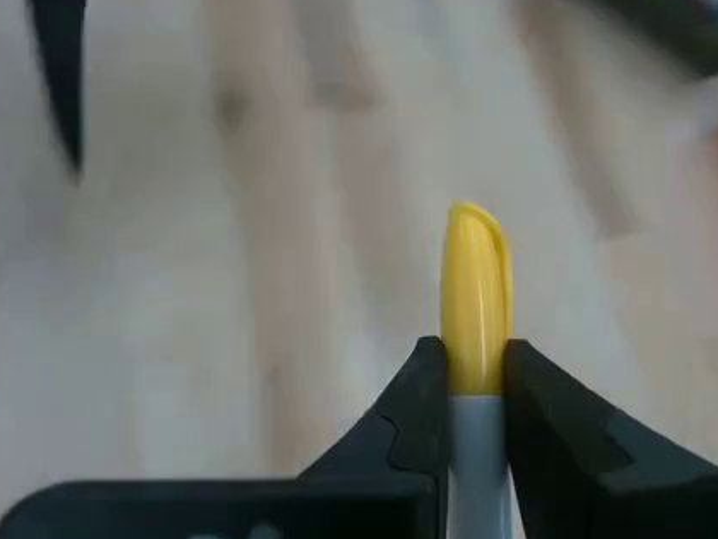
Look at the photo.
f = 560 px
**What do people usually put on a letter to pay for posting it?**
A postage stamp

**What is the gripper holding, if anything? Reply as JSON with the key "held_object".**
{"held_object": "marker with a yellow cap"}

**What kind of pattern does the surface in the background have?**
Wood grain in light planks

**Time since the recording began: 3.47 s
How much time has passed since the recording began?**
3.47 seconds have passed since the recording began.

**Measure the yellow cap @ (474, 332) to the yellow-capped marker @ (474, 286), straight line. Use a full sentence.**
The estimated distance from the yellow-capped marker @ (474, 286) to the yellow cap @ (474, 332) is 0.9 cm.

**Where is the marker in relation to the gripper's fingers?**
Between the two black fingers

